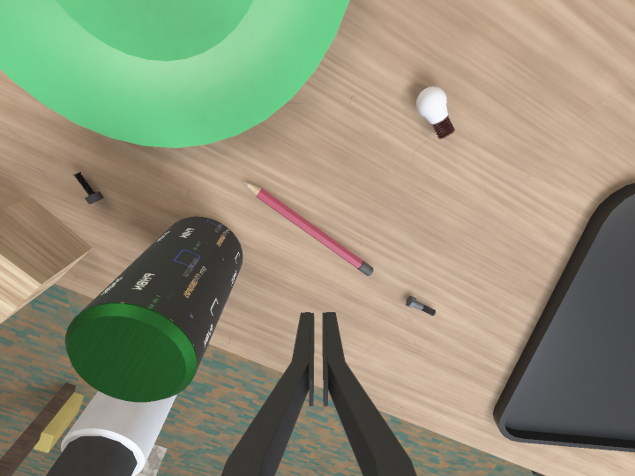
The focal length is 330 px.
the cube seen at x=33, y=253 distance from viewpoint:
233 mm
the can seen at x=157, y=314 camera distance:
158 mm
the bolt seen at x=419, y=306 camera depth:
290 mm
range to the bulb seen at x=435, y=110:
213 mm
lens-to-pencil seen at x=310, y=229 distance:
259 mm
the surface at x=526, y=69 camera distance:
219 mm
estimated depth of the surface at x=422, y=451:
1715 mm
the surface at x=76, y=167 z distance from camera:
247 mm
